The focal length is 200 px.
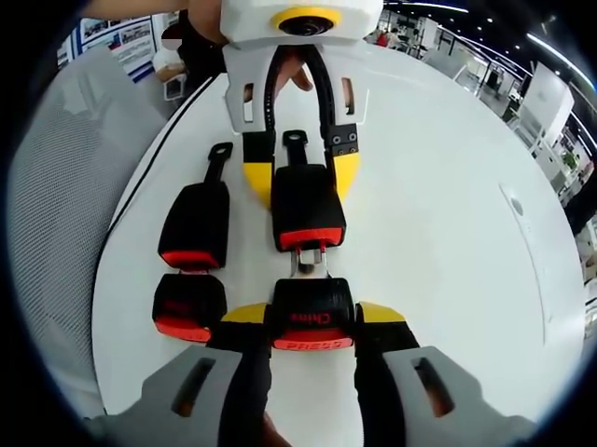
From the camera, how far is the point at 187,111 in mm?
287

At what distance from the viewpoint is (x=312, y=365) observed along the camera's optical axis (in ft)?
0.353

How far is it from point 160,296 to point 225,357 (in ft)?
0.250

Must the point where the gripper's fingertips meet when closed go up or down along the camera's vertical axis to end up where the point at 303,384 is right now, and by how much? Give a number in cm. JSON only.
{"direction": "down", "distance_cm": 4.7}

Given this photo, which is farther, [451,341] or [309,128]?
[309,128]

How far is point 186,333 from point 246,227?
0.099 meters

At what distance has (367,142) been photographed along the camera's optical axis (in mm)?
232

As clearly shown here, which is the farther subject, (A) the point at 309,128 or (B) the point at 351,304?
(A) the point at 309,128

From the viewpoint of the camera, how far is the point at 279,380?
100 millimetres

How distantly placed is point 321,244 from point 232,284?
7.3 centimetres

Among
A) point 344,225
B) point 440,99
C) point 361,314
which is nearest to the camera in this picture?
point 361,314

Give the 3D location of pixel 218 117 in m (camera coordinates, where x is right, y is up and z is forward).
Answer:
(-0.138, 0.168, 0.264)

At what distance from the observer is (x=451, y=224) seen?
175mm

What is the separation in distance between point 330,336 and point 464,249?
0.171 m

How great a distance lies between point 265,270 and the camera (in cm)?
14.3

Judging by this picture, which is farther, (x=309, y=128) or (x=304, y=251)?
(x=309, y=128)

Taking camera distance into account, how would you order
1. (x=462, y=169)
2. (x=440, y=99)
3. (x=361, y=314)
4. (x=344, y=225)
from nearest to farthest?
(x=361, y=314) < (x=344, y=225) < (x=462, y=169) < (x=440, y=99)

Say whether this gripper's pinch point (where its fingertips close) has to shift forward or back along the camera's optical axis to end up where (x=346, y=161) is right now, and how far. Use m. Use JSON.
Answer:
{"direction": "forward", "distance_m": 0.025}

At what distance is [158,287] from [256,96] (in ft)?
0.472

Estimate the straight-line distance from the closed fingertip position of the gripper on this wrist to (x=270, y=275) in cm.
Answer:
4.0

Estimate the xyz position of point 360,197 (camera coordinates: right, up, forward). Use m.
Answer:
(0.054, 0.024, 0.185)

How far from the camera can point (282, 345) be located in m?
0.100

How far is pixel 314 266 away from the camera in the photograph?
141 mm

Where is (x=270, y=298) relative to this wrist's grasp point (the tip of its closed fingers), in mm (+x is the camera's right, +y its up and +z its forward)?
(-28, 7, 7)

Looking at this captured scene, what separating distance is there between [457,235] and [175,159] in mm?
352

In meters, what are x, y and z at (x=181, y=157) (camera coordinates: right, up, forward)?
(-0.161, 0.084, 0.212)

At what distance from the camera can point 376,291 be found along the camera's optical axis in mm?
137
